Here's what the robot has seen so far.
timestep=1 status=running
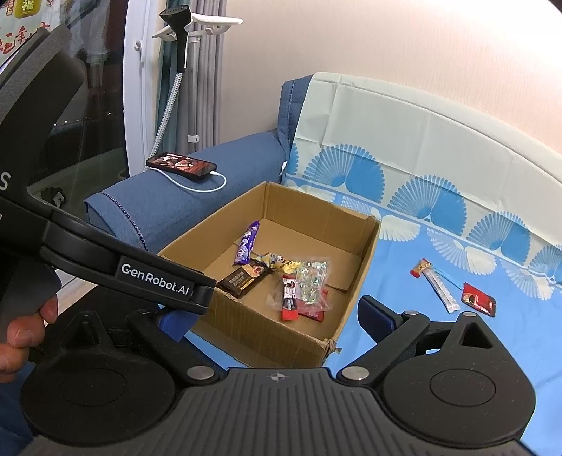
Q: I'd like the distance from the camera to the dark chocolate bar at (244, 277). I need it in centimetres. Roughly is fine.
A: 47 cm
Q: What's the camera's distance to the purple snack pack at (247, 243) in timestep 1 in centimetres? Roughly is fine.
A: 54 cm
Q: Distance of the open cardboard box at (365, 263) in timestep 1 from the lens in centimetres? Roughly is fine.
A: 44 cm
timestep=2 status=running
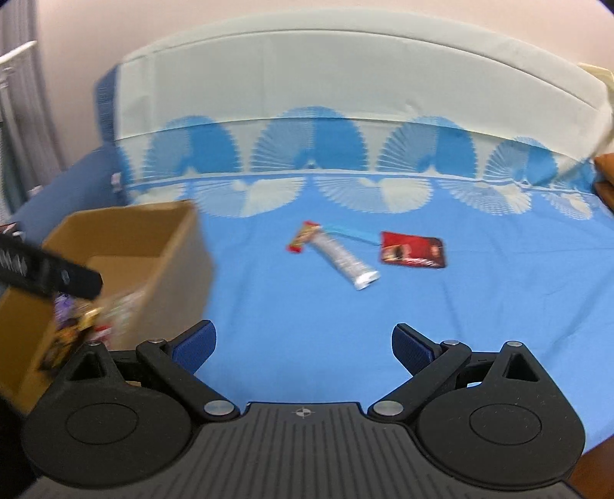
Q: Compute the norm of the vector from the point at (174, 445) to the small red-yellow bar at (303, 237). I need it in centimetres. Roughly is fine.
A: 47 cm
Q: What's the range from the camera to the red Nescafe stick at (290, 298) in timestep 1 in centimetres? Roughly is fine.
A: 43 cm
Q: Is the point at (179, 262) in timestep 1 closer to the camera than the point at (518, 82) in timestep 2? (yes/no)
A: yes
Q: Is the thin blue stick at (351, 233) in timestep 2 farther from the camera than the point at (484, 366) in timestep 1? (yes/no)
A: yes
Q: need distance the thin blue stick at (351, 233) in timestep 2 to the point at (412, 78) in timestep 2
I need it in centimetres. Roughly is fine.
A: 41 cm
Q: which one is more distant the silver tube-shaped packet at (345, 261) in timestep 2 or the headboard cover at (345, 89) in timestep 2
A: the headboard cover
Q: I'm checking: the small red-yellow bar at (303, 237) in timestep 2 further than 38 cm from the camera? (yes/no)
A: yes
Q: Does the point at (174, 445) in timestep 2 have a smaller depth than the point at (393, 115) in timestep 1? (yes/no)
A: yes
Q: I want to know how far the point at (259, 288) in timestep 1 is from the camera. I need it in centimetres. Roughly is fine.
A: 47 cm
